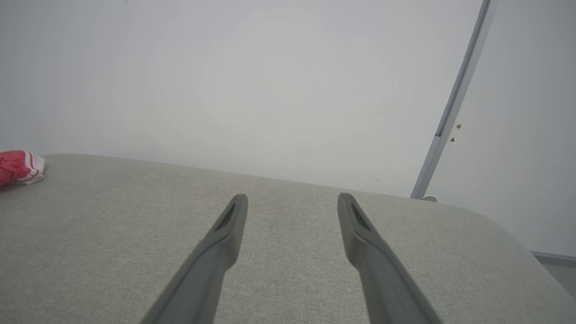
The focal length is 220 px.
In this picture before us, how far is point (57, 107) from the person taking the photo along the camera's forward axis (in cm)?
65.2

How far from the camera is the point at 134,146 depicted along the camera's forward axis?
671 mm

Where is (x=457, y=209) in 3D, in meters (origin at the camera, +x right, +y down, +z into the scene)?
(0.346, 0.098, 0.450)

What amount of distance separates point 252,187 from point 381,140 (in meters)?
0.352

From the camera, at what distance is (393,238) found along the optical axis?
1.092ft

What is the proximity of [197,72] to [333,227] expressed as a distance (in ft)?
1.577

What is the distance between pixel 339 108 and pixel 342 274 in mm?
389

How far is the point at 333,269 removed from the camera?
27.4 cm

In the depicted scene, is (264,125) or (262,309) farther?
(264,125)

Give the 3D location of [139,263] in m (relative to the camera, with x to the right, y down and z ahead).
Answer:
(-0.174, 0.119, 0.259)

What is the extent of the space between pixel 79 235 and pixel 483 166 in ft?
2.875

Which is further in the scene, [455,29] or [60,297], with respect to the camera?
[455,29]

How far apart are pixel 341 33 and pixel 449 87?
0.273 m

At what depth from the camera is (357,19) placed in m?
0.465

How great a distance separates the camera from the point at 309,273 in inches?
10.49

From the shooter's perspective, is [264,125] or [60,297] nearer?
[60,297]

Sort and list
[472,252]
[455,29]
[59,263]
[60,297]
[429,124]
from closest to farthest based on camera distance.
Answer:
[60,297] → [59,263] → [472,252] → [455,29] → [429,124]

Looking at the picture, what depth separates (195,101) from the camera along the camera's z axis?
1.920 feet

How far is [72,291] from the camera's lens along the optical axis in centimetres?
22.5

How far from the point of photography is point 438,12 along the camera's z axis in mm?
443

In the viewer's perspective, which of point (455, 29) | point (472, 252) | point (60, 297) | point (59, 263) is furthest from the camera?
point (455, 29)

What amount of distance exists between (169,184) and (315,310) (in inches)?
12.89

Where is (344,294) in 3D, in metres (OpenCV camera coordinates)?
(0.063, 0.148, 0.248)
